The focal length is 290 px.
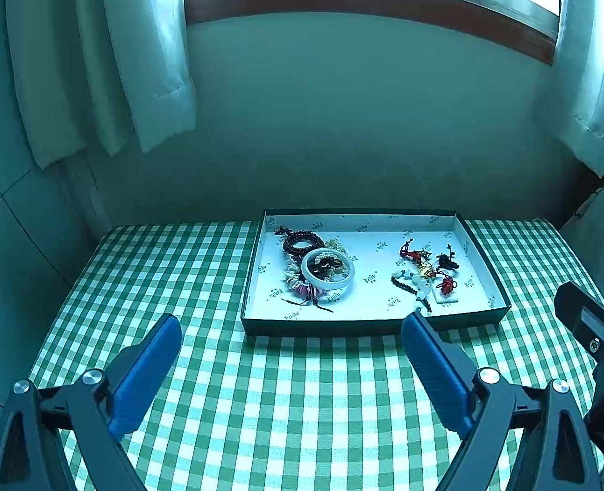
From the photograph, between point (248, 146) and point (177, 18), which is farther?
point (248, 146)

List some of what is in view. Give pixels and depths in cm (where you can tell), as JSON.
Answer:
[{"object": "green-checked tabletop", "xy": [293, 404], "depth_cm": 25.5}, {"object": "white bangle", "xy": [328, 270]}, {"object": "shallow dark-rimmed tray", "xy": [367, 327], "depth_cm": 29.9}]

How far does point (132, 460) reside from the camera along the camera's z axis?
0.19 metres

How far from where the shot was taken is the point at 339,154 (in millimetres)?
574

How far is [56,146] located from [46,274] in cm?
30.6

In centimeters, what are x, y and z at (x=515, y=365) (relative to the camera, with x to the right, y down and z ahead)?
(26.1, 14.6, 25.8)

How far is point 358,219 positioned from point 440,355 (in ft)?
1.26

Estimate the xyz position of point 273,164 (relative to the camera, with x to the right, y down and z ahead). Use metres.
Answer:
(-0.058, -0.170, 0.591)

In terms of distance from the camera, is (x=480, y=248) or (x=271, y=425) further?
(x=480, y=248)

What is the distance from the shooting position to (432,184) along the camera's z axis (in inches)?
23.93

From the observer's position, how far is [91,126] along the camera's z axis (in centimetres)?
41.5

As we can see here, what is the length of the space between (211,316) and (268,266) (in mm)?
108

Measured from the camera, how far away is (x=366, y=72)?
455mm

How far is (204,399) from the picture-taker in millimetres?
255

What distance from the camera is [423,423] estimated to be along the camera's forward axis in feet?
0.75

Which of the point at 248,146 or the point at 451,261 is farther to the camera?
the point at 248,146

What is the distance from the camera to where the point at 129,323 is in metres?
0.32

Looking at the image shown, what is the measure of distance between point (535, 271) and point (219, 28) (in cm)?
69.8
